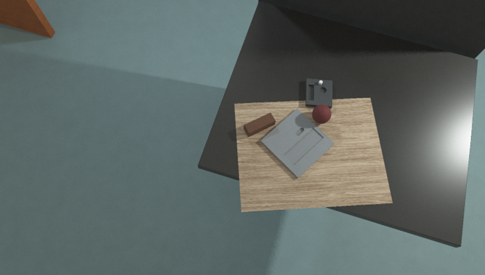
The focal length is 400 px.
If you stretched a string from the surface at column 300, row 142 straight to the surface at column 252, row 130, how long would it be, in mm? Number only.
147
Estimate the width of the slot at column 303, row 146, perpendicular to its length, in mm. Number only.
43
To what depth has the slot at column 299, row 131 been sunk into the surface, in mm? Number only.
6
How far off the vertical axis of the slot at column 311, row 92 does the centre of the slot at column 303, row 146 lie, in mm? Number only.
178
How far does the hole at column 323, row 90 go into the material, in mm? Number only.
6
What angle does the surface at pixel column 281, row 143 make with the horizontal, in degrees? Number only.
0
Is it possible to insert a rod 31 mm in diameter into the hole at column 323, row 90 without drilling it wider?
no
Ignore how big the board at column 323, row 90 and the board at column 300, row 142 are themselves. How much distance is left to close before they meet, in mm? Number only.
28
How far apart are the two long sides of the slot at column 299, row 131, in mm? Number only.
13
